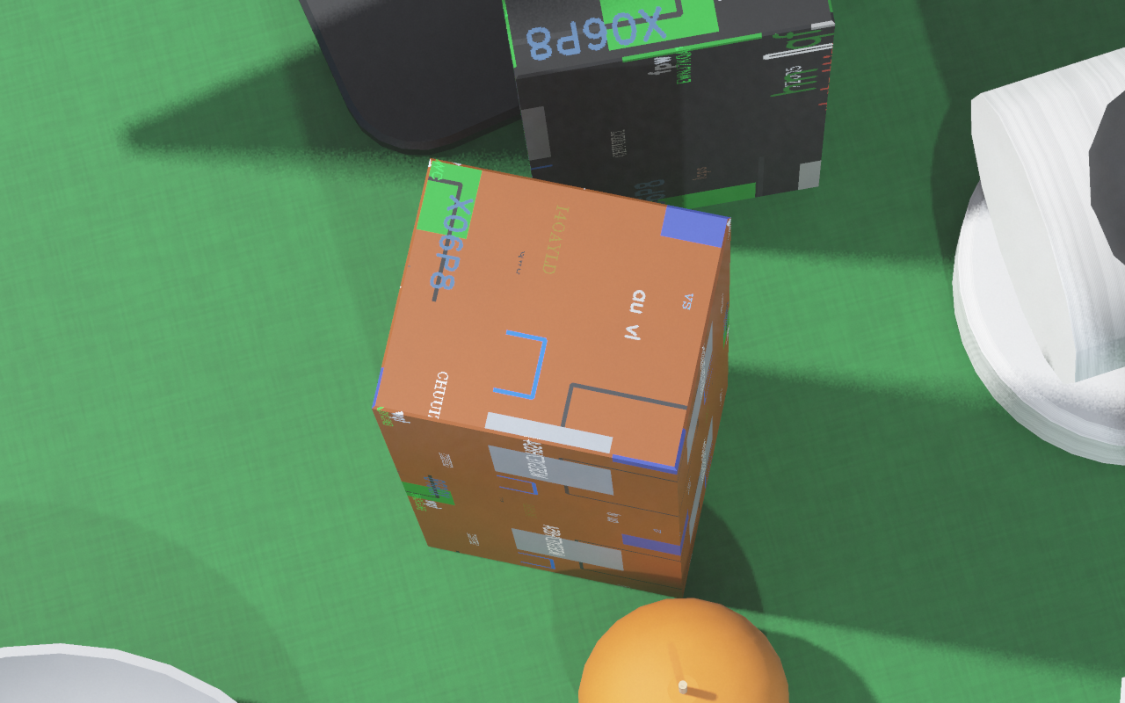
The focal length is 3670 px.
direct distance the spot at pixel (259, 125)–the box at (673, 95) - 184 millimetres
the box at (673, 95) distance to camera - 1051 millimetres
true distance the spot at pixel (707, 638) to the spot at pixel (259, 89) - 243 millimetres
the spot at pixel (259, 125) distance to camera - 1182 millimetres
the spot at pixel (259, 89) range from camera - 1185 millimetres
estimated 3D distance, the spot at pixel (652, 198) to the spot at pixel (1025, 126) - 169 millimetres
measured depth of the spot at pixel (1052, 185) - 1004 millimetres
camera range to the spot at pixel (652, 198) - 1150 millimetres
